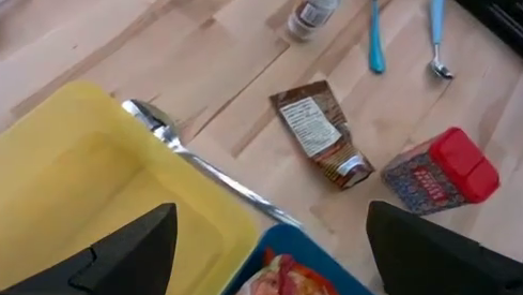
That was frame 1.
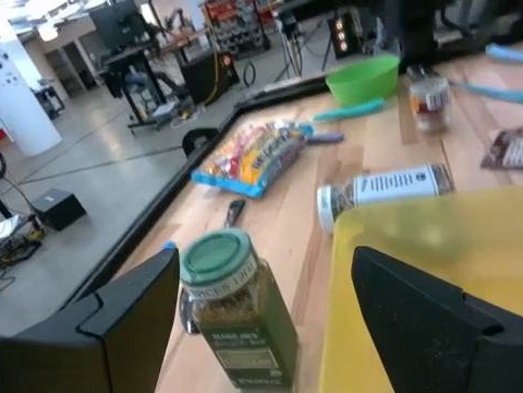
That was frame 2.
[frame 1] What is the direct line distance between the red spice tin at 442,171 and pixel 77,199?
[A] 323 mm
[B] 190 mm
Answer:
A
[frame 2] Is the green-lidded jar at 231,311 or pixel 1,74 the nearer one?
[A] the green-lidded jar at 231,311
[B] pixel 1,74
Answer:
A
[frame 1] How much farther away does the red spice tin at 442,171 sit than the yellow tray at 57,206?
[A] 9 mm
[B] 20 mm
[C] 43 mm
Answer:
C
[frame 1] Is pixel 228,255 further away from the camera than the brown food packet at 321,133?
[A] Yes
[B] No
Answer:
B
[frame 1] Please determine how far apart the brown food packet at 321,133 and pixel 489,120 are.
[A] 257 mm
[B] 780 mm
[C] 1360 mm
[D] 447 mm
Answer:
A
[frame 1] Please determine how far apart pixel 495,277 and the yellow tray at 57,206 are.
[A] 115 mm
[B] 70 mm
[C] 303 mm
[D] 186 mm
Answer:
C
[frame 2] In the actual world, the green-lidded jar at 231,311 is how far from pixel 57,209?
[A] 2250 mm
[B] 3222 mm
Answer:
B
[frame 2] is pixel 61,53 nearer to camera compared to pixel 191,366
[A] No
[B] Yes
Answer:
A
